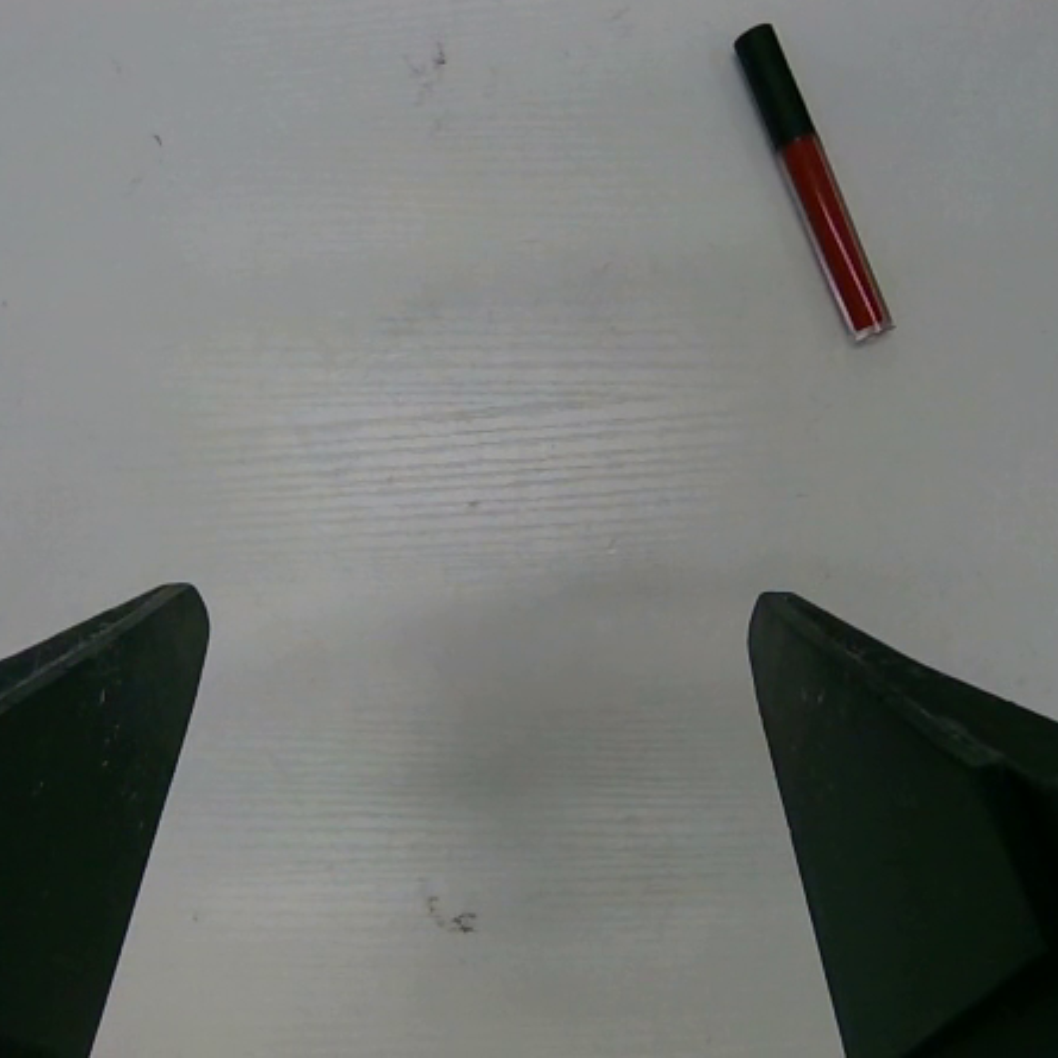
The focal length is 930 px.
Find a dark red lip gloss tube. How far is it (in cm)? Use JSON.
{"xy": [788, 120], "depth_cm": 28.4}
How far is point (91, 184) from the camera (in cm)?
29.9
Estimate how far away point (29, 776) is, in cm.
9.7
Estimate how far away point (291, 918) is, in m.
0.287
